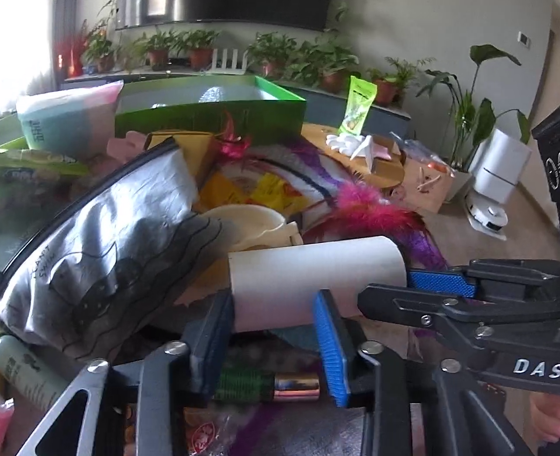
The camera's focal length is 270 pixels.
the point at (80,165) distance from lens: 15.6 centimeters
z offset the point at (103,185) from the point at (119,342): 2.5 centimeters
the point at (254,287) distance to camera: 12.1 centimeters
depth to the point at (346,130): 74.8 centimeters
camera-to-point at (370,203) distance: 20.1 centimeters
